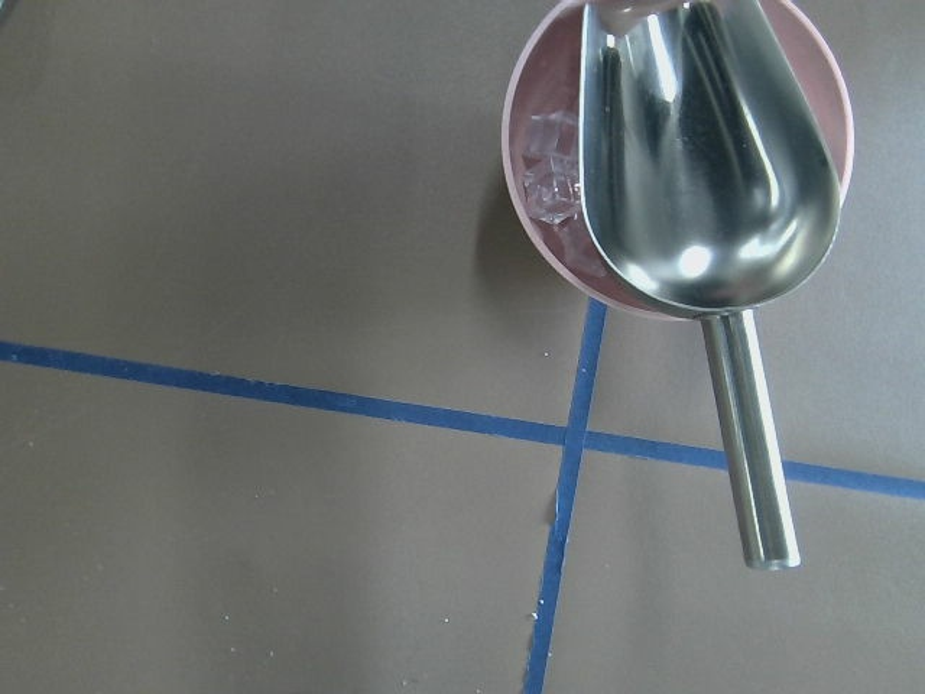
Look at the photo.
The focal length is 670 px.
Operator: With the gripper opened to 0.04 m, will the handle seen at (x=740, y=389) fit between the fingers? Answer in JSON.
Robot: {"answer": true}
